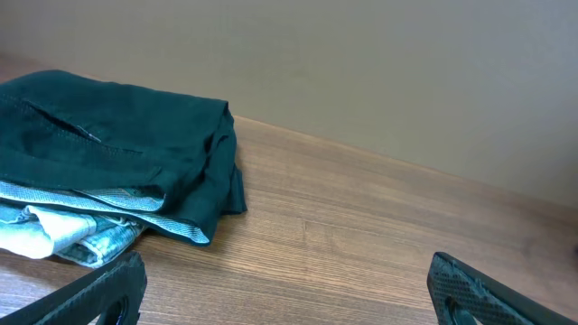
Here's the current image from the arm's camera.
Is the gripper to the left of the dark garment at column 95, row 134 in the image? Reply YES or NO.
NO
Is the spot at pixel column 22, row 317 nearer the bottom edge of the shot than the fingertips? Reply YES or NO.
YES
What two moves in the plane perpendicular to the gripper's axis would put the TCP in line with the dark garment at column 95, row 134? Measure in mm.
204 millimetres to the left and 35 millimetres down
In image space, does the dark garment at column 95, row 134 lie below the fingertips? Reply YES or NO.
NO
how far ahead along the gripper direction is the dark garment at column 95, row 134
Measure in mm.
216 millimetres
